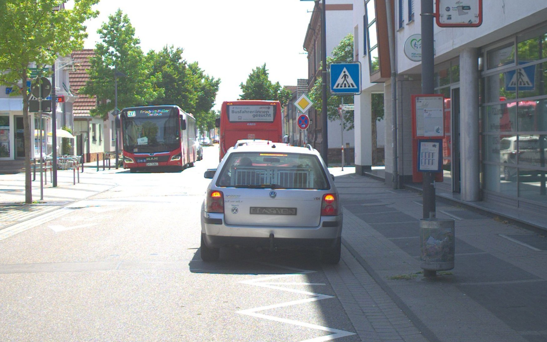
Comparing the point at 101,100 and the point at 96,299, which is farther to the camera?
the point at 101,100

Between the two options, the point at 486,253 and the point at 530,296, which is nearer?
the point at 530,296

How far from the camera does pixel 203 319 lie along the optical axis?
29.4 ft

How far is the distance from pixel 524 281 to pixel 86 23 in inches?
712

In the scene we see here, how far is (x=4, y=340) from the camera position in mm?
8024

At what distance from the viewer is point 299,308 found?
9.65 meters

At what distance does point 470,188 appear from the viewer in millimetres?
23496

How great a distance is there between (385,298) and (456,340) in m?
2.26

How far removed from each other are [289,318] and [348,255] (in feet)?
14.2

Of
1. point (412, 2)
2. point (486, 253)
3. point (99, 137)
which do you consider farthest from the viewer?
point (99, 137)

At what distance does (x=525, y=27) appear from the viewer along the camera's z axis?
16952 millimetres

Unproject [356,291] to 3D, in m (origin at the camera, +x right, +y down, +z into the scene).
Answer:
(0.85, 1.21, 10.88)

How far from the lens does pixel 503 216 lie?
60.8 ft

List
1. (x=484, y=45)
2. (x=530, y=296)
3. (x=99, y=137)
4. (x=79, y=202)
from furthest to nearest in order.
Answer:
(x=99, y=137), (x=79, y=202), (x=484, y=45), (x=530, y=296)

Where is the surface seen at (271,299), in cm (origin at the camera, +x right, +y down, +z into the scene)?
(-2, 121, 1014)

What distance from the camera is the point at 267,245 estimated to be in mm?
12237

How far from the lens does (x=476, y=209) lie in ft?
68.7

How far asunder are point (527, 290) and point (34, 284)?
5.08m

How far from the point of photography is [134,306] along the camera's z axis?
9.71 metres

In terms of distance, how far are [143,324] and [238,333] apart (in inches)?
34.3

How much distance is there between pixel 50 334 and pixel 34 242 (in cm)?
830

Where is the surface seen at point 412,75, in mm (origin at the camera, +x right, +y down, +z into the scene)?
(3831, -2634, 29668)

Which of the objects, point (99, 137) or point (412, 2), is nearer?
point (412, 2)
